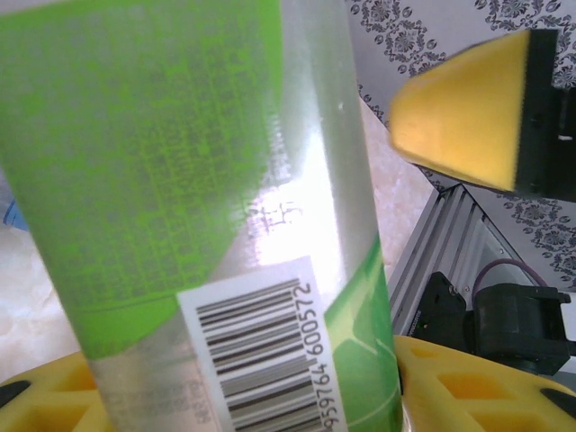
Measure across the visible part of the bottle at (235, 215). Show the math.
True span ≈ 5.0 cm
Edge pixels: (37, 242), (373, 197)
Span in pixels = √((373 − 37)² + (242 − 197)²) = 339 px
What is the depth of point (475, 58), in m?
0.121
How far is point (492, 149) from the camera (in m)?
0.129
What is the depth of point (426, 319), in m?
0.442
